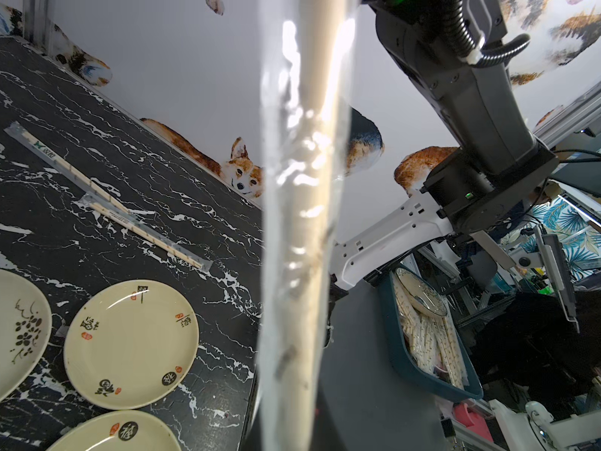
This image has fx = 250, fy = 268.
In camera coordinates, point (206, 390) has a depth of 35 centimetres.
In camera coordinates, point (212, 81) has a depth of 58 centimetres.
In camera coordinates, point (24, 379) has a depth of 25 centimetres.
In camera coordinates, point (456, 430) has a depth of 62 centimetres.
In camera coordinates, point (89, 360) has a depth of 29 centimetres.
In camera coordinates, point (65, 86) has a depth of 50 centimetres.
